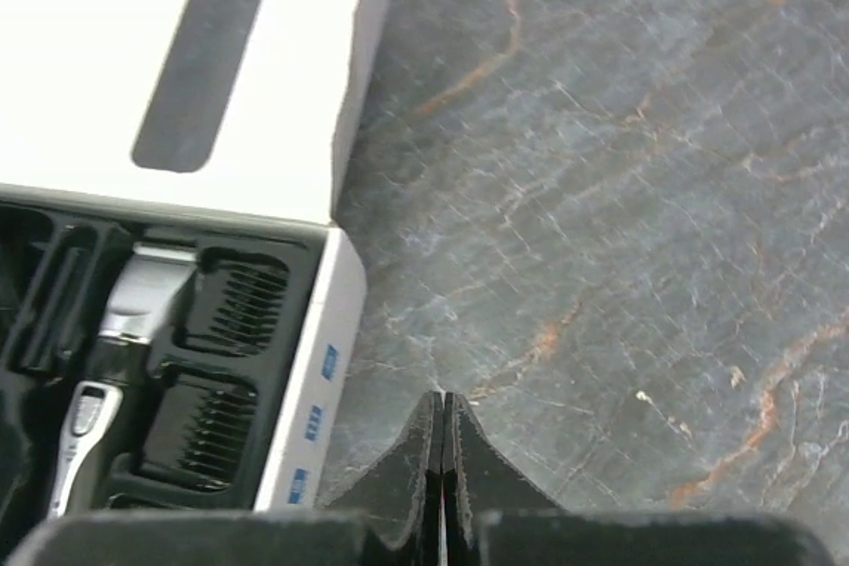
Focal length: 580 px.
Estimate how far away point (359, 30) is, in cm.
30.5
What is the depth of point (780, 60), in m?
0.350
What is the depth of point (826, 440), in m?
0.277
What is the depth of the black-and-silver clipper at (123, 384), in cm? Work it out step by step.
Actual size ~ 3.5 cm
Edges: (86, 371), (156, 396)
Size in the image = sqrt((156 - 86)**2 + (396 - 371)**2) = 74 px
Distance from the camera = focal length * actual size / size in the image = 580 * 3.5 / 74 = 27.4 cm
